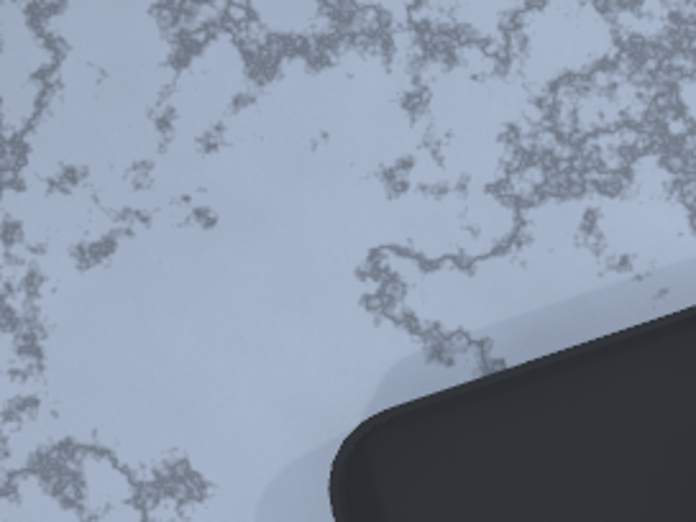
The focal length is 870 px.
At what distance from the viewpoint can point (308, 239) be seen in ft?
0.725

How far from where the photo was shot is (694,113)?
0.206m

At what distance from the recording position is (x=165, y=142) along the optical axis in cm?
23.1

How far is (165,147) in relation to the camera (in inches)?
9.07

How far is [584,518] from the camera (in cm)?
19.7

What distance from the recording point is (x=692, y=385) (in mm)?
196

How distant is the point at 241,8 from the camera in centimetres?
23.1

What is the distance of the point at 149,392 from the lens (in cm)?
22.4
